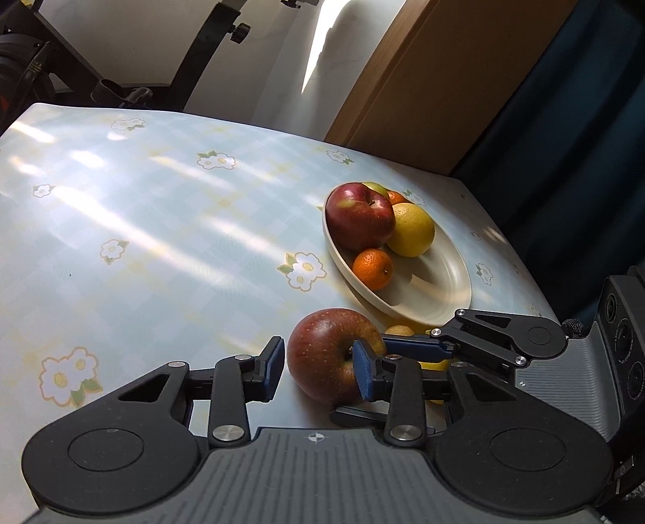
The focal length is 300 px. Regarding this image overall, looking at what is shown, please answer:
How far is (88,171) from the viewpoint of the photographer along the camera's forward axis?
0.224m

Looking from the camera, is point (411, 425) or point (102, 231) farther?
point (102, 231)

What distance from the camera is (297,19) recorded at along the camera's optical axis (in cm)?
69.8

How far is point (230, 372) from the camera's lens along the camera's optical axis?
9.3cm

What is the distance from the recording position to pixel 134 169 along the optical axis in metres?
0.253

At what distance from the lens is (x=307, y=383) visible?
0.528ft

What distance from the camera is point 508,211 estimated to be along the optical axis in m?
0.628

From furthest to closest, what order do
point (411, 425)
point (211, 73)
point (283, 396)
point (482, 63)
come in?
point (211, 73), point (482, 63), point (283, 396), point (411, 425)

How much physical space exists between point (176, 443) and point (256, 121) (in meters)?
1.107

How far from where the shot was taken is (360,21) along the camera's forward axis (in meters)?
0.461

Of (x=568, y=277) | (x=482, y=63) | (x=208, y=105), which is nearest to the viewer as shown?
(x=482, y=63)

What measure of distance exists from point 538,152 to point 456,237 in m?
0.381

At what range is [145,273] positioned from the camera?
0.655ft

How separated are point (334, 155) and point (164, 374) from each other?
42.2cm

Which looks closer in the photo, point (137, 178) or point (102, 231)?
point (102, 231)

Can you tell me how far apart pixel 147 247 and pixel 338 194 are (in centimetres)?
17.4

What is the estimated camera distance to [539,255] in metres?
0.576

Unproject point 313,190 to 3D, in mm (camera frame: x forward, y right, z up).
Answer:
(354, -5, 99)

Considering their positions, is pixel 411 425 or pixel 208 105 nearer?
pixel 411 425

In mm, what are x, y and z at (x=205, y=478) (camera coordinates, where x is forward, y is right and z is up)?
(45, -21, -39)

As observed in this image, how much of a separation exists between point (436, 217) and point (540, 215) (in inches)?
13.90

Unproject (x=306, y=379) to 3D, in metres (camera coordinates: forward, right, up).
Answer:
(0.160, -0.006, -0.059)

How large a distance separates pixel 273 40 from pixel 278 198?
0.831 metres
